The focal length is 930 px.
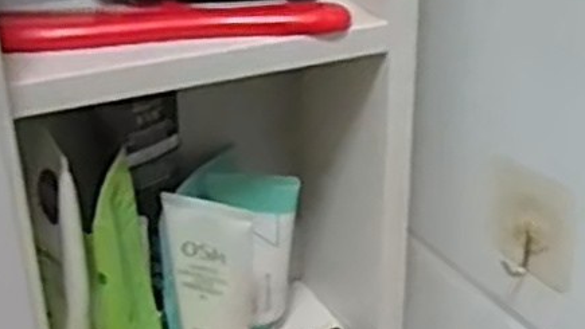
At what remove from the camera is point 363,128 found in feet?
1.615

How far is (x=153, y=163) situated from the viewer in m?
0.506

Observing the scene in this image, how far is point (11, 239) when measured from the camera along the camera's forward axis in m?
0.395

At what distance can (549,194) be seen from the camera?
46.1 centimetres

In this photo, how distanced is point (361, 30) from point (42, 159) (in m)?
0.163

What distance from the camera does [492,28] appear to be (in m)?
0.468

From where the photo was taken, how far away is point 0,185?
379 millimetres

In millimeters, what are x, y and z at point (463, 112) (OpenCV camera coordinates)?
(94, -29, 505)

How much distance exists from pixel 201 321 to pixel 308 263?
0.405 ft

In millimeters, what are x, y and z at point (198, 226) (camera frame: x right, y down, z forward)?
(-48, 32, 485)

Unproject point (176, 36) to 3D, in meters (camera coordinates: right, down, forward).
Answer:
(-0.051, -0.057, 0.426)

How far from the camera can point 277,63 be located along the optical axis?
42.8cm

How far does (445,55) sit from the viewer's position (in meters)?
0.500

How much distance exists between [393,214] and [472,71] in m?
0.088

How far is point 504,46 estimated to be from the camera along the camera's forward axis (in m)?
0.464

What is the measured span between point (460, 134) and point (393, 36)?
8.8 centimetres
